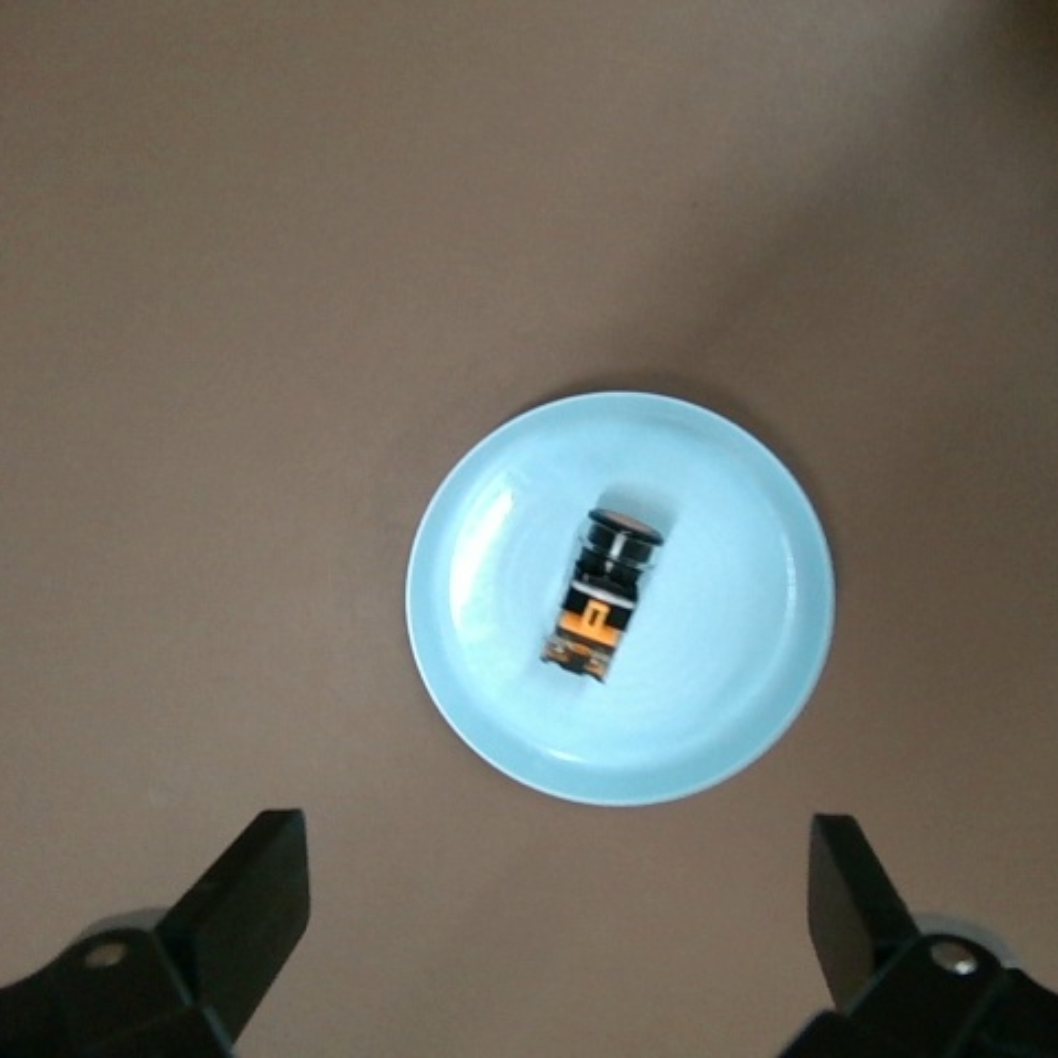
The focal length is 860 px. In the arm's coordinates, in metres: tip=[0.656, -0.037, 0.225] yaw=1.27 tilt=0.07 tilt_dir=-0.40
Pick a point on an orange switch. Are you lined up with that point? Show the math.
Orange switch: at (602, 589)
Where the gripper would land: (591, 617)
Offset right in the picture: about 0.006 m
Offset up in the picture: about 0.012 m
Picture right, in the arm's axes = (cos(yaw), sin(yaw)) = (cos(1.27), sin(1.27)) = (0.296, 0.955)
Picture up, in the arm's axes = (-sin(yaw), cos(yaw)) = (-0.955, 0.296)
Move = offset right * picture right + offset up * picture up = 0.006 * (0.296, 0.955) + 0.012 * (-0.955, 0.296) = (-0.010, 0.009) m
New position = tip + move = (0.656, -0.037) + (-0.010, 0.009) = (0.646, -0.028) m
Length of the move = sqrt((-0.010)^2 + 0.009^2) = 0.013 m
Lined up (within 0.02 m)? 0.013 < 0.02, so yes
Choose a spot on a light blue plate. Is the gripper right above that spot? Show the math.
Light blue plate: at (730, 684)
Where the gripper would land: (591, 617)
Offset right in the picture: about 0.062 m
Offset up in the picture: about -0.041 m
Picture right, in the arm's axes = (cos(yaw), sin(yaw)) = (cos(1.27), sin(1.27)) = (0.296, 0.955)
Picture up, in the arm's axes = (-sin(yaw), cos(yaw)) = (-0.955, 0.296)
Move = offset right * picture right + offset up * picture up = 0.062 * (0.296, 0.955) + (-0.041) * (-0.955, 0.296) = (0.058, 0.047) m
New position = tip + move = (0.656, -0.037) + (0.058, 0.047) = (0.714, 0.010) m
Length of the move = sqrt(0.058^2 + 0.047^2) = 0.075 m
Lined up (within 0.02 m)? 0.075 >= 0.02, so no
